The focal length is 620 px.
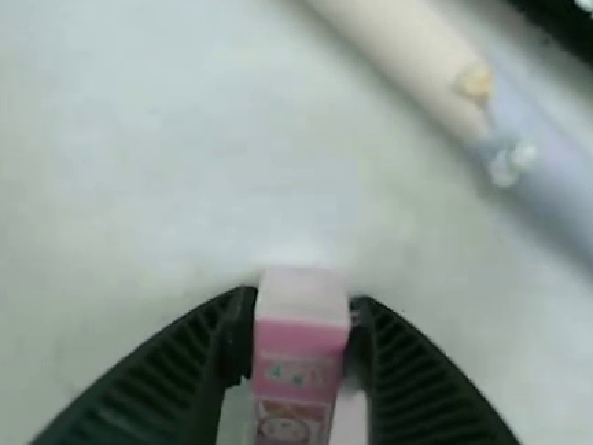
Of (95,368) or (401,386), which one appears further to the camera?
(95,368)

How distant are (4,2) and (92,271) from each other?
0.195 ft

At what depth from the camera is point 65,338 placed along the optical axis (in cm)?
15.3

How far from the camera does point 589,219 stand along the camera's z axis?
0.13 metres

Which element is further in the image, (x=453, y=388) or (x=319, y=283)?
(x=319, y=283)

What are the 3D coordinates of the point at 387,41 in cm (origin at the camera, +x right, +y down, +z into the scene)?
(1.7, -3.4, 11.6)

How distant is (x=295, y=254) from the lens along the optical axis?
0.467 feet

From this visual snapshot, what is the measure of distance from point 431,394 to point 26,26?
10.2cm

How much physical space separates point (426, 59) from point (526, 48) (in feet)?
0.09

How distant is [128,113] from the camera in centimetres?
13.0

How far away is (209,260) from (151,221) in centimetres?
1.6

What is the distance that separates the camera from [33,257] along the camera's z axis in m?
0.14

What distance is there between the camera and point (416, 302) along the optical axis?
5.78 inches

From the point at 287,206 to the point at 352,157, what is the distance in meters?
0.02

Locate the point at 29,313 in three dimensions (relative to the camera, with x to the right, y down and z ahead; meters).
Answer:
(-0.064, 0.022, 0.150)

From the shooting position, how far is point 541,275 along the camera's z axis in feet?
0.47

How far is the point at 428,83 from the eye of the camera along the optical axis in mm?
119

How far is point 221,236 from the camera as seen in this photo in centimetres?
14.1

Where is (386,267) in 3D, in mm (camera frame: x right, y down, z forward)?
(21, 10, 143)

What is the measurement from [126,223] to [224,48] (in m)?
0.04

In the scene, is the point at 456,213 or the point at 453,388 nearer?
the point at 453,388
